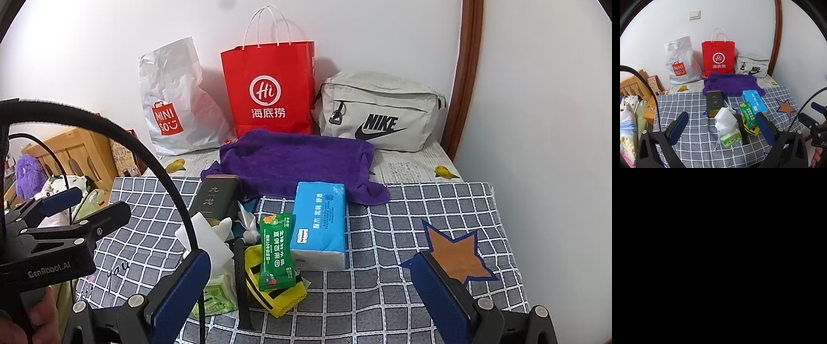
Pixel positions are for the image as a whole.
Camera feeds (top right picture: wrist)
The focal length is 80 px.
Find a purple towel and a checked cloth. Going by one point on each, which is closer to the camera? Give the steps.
Purple towel: at (731, 82), depth ≈ 56.6 cm
Checked cloth: at (682, 103), depth ≈ 40.2 cm
Compare the depths: 40.2 < 56.6
Answer: checked cloth
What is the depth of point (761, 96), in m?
0.468
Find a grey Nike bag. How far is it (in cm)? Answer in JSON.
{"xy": [753, 66], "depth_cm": 59.2}
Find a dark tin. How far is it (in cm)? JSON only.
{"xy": [715, 103], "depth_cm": 34.7}
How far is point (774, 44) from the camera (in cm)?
60.3
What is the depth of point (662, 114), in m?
0.328
